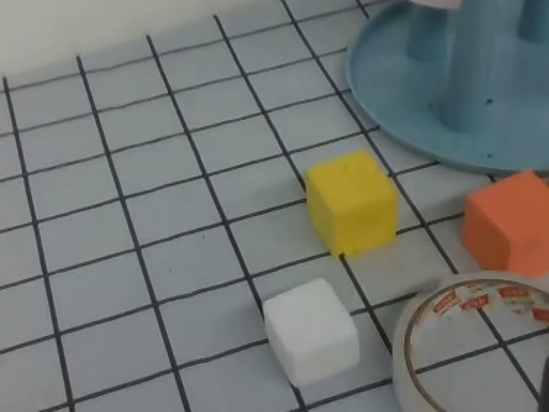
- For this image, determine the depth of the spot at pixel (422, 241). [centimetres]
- Roughly 45.6 cm.
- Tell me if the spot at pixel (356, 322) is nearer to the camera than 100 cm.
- Yep.
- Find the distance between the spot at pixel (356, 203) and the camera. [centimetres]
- Roughly 42.9 cm.
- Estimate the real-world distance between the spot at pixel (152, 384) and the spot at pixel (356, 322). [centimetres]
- Roughly 9.9 cm.
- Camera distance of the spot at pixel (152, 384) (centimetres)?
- Roughly 40.2 cm.
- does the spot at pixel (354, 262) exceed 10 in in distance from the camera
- Yep.
